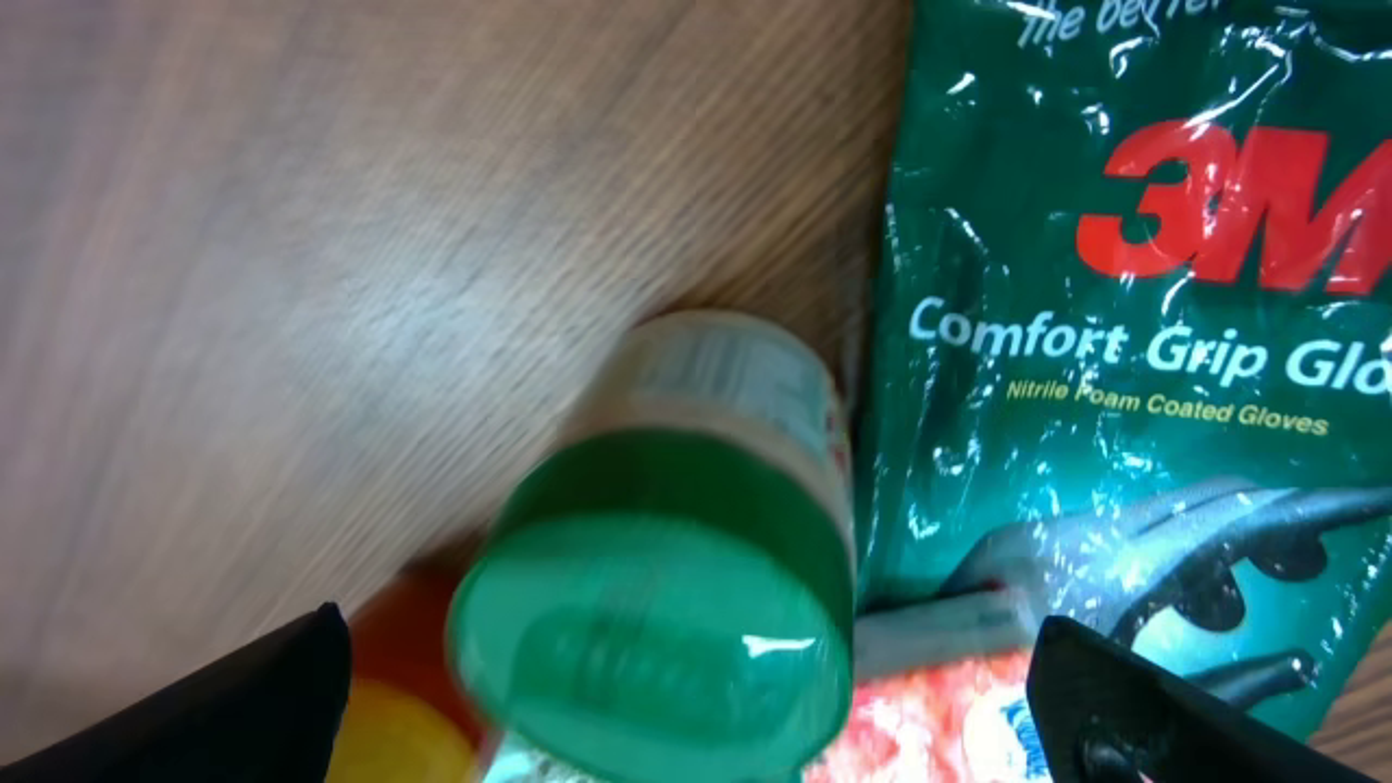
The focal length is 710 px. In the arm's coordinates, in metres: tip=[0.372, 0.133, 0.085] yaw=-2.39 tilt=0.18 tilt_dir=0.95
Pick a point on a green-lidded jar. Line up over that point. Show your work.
Green-lidded jar: at (649, 616)
Where the gripper would land: (701, 591)
Error right in the picture ~ -0.008 m
Error up in the picture ~ -0.006 m
Picture right, in the arm's axes = (cos(yaw), sin(yaw)) = (cos(-2.39), sin(-2.39)) = (-0.731, -0.683)
Picture up, in the arm's axes = (-sin(yaw), cos(yaw)) = (0.683, -0.731)
Move = error right * picture right + error up * picture up = -0.008 * (-0.731, -0.683) + (-0.006) * (0.683, -0.731) = (0.002, 0.010) m
Goal = tip + move = (0.372, 0.133) + (0.002, 0.010) = (0.374, 0.143) m
Distance to move = sqrt(0.002**2 + 0.010**2) = 0.010 m
Lined up to begin with (within 0.02 m)? 0.010 < 0.02, so yes
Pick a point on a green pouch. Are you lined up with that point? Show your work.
Green pouch: at (1127, 433)
Where the gripper would land: (701, 591)
Error right in the picture ~ 0.084 m
Error up in the picture ~ -0.005 m (measured in the arm's xy plane; from this camera angle, the point appears above the landing spot)
Picture right, in the arm's axes = (cos(yaw), sin(yaw)) = (cos(-2.39), sin(-2.39)) = (-0.731, -0.683)
Picture up, in the arm's axes = (-sin(yaw), cos(yaw)) = (0.683, -0.731)
Move = error right * picture right + error up * picture up = 0.084 * (-0.731, -0.683) + (-0.005) * (0.683, -0.731) = (-0.065, -0.054) m
Goal = tip + move = (0.372, 0.133) + (-0.065, -0.054) = (0.307, 0.079) m
Distance to move = sqrt((-0.065)**2 + (-0.054)**2) = 0.085 m
Lined up (within 0.02 m)? 0.085 >= 0.02, so no
